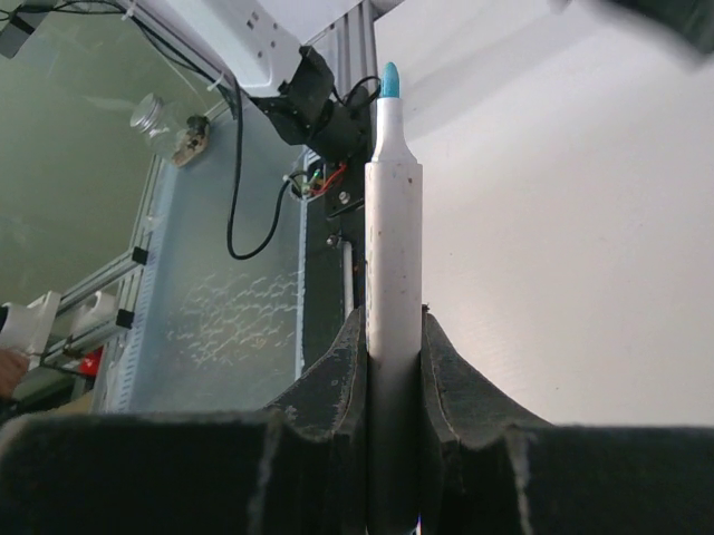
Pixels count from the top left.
depth at the surface at <7, 278>: 1.89 m
more remote of the surface at <640, 447> and the surface at <557, 271>: the surface at <557, 271>
camera depth of the surface at <295, 167>: 0.69 m
